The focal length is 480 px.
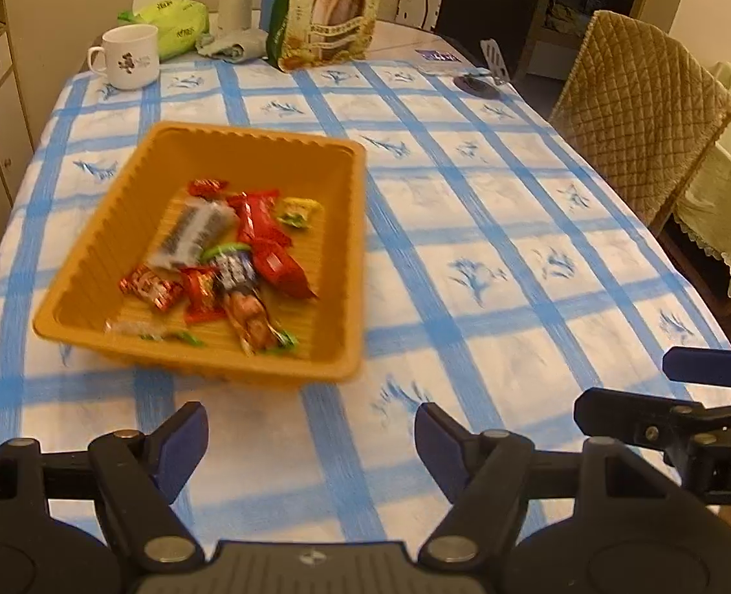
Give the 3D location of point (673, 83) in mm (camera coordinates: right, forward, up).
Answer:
(694, 829, 460)

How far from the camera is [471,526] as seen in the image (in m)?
0.066

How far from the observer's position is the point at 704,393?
0.415m

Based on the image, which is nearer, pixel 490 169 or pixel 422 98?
pixel 490 169

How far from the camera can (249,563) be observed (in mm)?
56

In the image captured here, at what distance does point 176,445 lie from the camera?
0.346ft

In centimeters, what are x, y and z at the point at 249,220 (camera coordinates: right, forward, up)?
(-10.1, 41.0, 6.7)

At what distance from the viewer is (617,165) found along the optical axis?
1.014 meters

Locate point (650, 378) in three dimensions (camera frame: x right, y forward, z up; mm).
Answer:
(285, 415, -80)

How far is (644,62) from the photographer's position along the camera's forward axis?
34.63 inches

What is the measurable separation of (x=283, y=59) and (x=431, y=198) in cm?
35.7

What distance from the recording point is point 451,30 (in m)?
1.123

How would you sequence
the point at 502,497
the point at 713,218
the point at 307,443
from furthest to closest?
the point at 713,218, the point at 307,443, the point at 502,497

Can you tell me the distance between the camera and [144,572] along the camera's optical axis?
0.172 feet

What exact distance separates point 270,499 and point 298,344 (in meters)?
0.123

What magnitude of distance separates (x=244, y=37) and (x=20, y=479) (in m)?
0.781

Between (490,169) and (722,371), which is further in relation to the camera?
(490,169)

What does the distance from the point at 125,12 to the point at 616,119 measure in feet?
3.479

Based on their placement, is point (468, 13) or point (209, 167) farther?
point (468, 13)

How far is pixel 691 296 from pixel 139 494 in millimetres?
648

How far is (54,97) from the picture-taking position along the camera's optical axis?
1198mm

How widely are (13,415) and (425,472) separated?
11.76 inches

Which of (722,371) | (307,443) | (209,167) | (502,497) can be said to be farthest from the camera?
(209,167)
